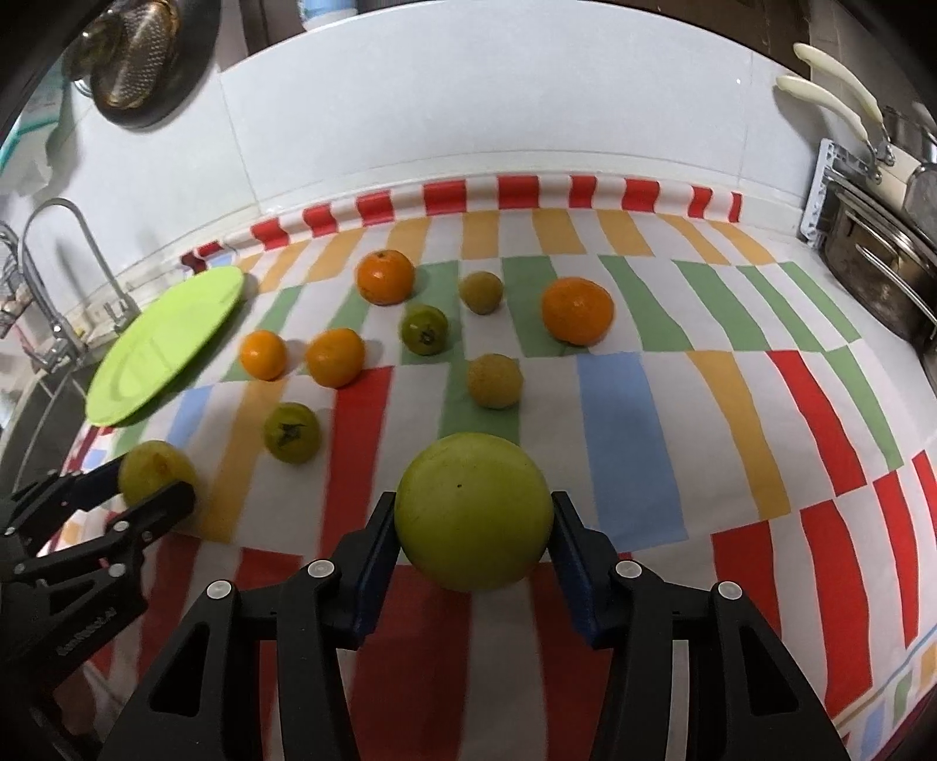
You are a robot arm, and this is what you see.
Is the rough tan-yellow round fruit @ (496, 381) wider than a width of 0.06 m?
[A] Yes
[B] No
[B] No
Tell me whether the lime-green round plate @ (206, 302) has to head closer to the camera or farther from the camera to reach the rough tan-yellow round fruit @ (496, 381).
[A] farther
[B] closer
[B] closer
To reach the rough tan-yellow round fruit @ (496, 381), does the lime-green round plate @ (206, 302) need to go left or right, judging by the image?
[A] right
[B] left
[A] right
Does the striped cloth @ (733, 434) appear to the left or to the right of the rough tan-yellow round fruit @ (496, 381) in the frame?
[A] left
[B] right
[B] right
If the robot picked up the lime-green round plate @ (206, 302) and carried it to the striped cloth @ (733, 434), would that object end up farther from the camera or closer to it than where it started?
[A] farther
[B] closer
[B] closer
